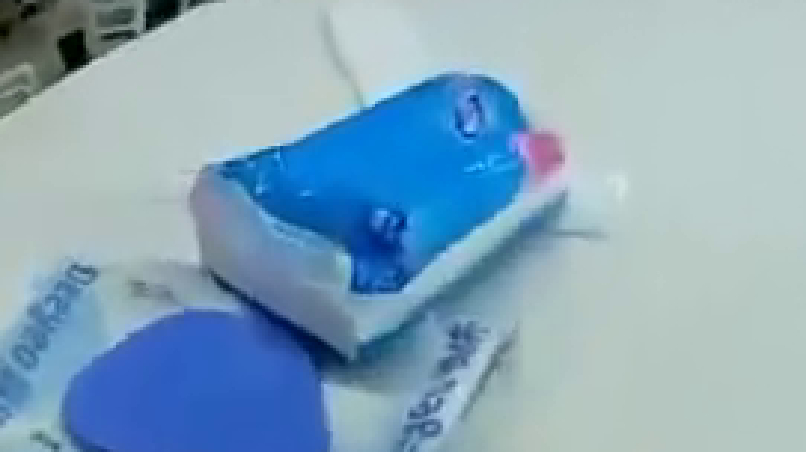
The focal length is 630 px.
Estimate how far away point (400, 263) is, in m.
0.21
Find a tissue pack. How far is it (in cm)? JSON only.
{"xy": [343, 227], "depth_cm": 21.0}
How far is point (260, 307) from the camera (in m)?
0.25
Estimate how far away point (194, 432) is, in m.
0.20
